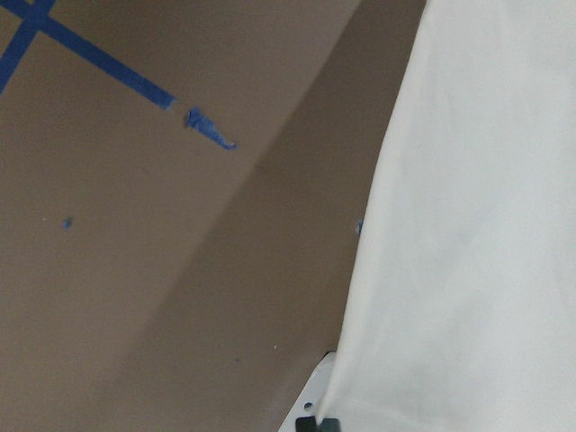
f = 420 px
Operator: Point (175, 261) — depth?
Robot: Roughly 281 millimeters.
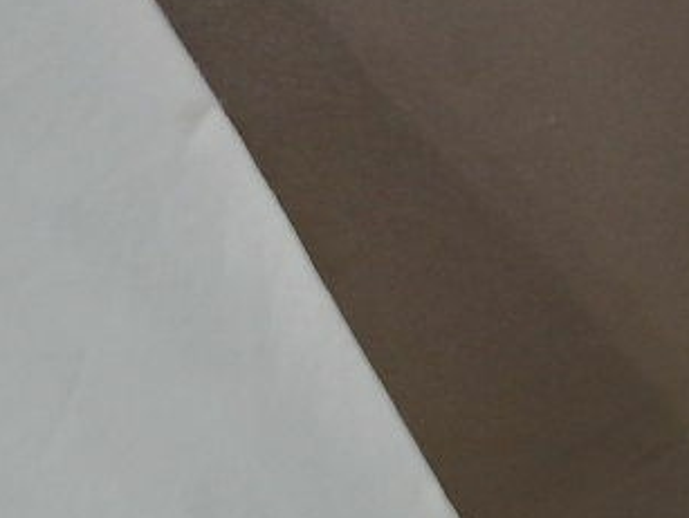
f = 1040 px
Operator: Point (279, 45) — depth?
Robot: Roughly 185 millimeters.
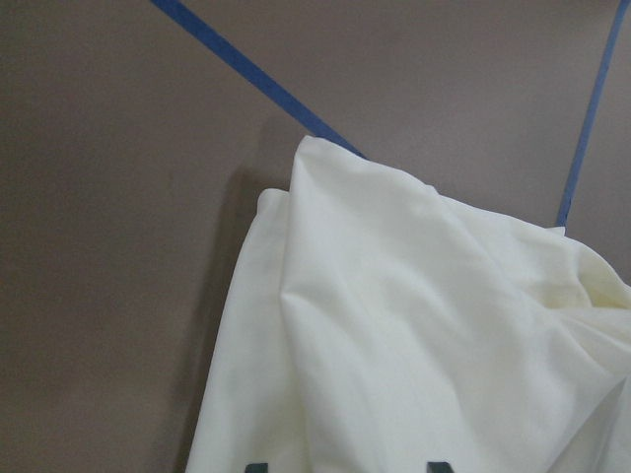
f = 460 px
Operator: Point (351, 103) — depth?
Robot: Roughly 258 millimeters.
